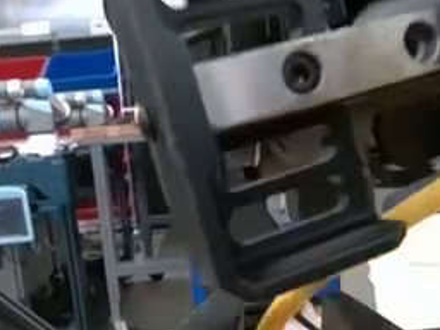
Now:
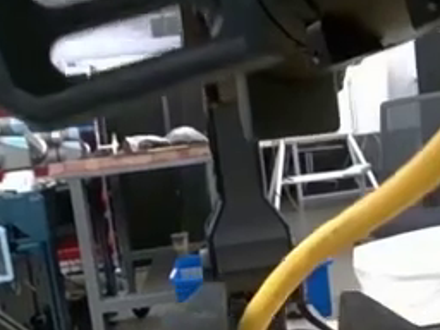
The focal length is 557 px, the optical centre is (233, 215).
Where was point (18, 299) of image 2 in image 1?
[37, 258]
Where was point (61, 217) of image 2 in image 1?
[81, 179]
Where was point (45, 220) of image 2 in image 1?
[66, 183]
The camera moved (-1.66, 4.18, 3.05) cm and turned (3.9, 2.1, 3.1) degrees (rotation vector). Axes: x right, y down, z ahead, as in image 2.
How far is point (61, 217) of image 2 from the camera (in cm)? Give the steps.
Match in image 1: (81, 179)
Lens distortion: small
With the camera's turn undone = (81, 179) rotated by (-3.9, -2.1, -3.1) degrees = (58, 226)
Disparity in y = 226 - 217 = 9 px, too small to triangulate
Depth ≈ 239.0 cm
